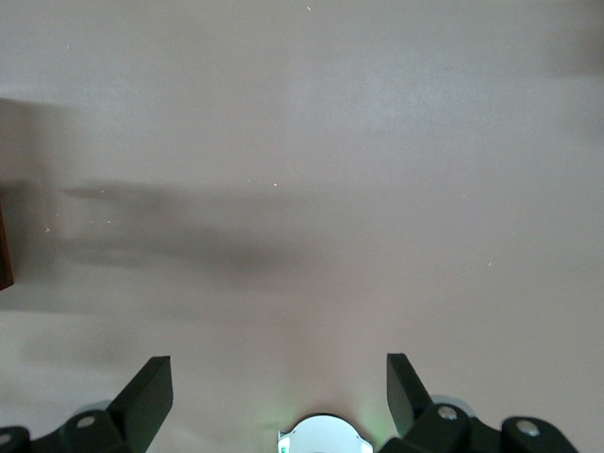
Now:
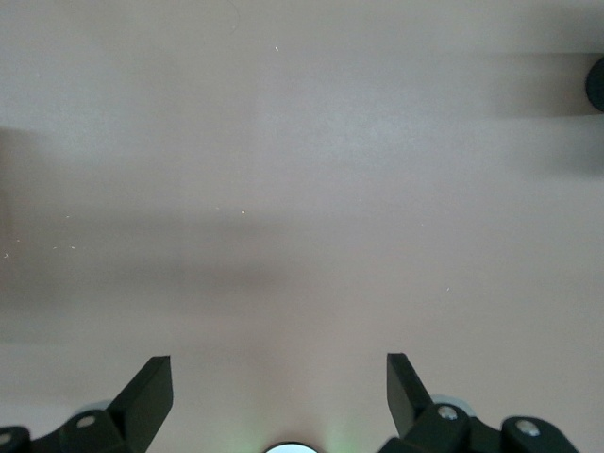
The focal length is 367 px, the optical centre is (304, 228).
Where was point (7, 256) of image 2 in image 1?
[47, 230]
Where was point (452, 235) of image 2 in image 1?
[496, 207]
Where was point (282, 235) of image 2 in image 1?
[316, 208]
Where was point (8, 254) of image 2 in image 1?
[48, 228]
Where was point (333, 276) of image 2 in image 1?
[368, 250]
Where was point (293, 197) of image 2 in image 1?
[327, 168]
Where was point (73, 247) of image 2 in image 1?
[108, 222]
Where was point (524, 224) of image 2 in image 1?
[577, 194]
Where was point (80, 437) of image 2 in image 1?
on the gripper
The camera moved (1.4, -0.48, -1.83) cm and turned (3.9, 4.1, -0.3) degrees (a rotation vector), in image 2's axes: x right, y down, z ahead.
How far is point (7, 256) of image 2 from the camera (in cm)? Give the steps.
In image 1: (47, 230)
Lens distortion: small
Corrected for the turn = (47, 230) rotated by (-3.9, -4.1, 0.3) degrees = (5, 254)
Parallax in x = 5 - 7 = -2 px, too small to triangulate
Depth by eye ≈ 65.4 cm
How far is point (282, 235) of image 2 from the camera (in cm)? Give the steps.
In image 1: (316, 208)
Lens distortion: small
Corrected for the turn = (316, 208) rotated by (-3.9, -4.1, 0.3) degrees = (290, 233)
Parallax in x = 290 - 282 = 8 px, too small to triangulate
Depth by eye ≈ 64.4 cm
